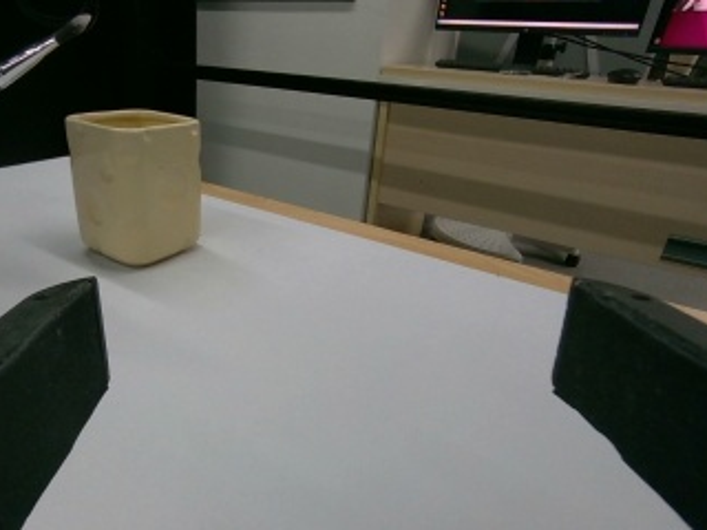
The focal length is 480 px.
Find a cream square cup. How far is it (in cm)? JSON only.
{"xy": [133, 186], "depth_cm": 34.9}
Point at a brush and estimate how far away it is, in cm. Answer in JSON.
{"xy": [40, 51], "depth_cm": 29.2}
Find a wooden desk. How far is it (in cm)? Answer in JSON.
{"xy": [568, 142], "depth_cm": 125.2}
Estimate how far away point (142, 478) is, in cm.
20.1
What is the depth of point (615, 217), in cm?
125.4
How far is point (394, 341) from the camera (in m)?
0.307
